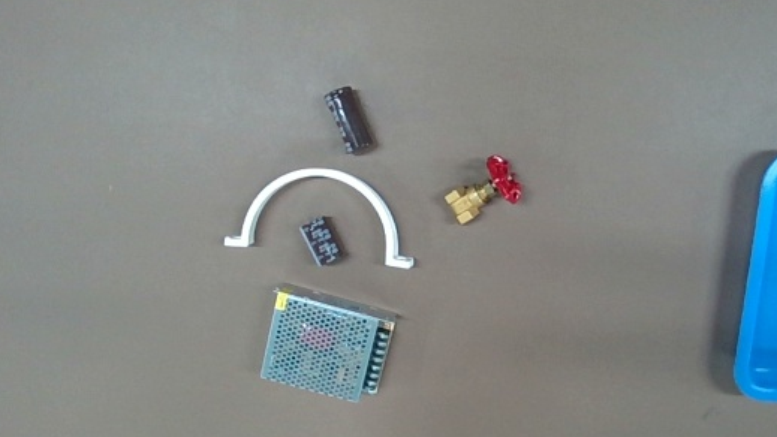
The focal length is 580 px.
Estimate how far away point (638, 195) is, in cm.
60.4
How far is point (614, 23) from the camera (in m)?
0.57
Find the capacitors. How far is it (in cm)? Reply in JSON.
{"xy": [322, 240], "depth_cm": 60.2}
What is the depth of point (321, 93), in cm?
59.7
